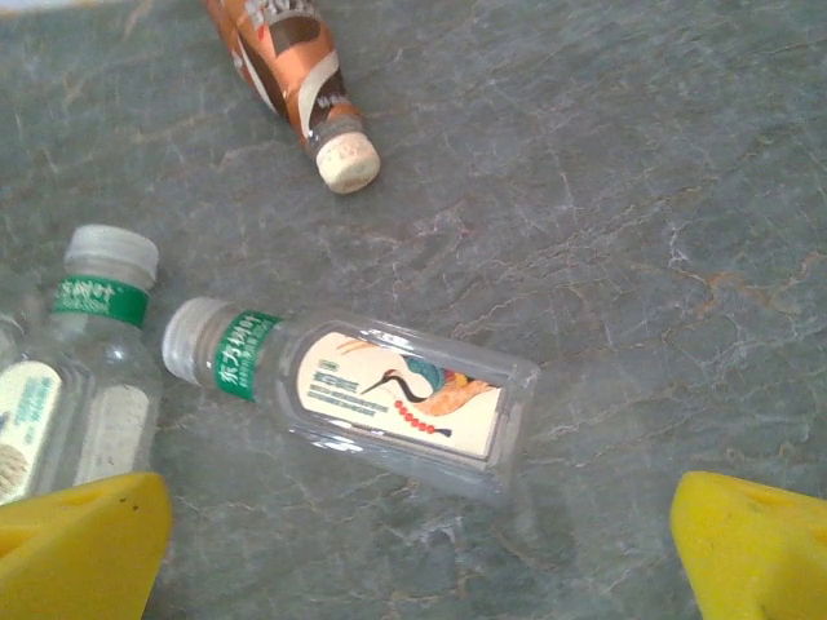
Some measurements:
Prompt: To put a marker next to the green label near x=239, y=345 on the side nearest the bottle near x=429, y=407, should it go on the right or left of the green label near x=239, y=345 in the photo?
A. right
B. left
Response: A

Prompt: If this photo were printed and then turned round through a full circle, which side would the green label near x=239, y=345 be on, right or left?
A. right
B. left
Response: B

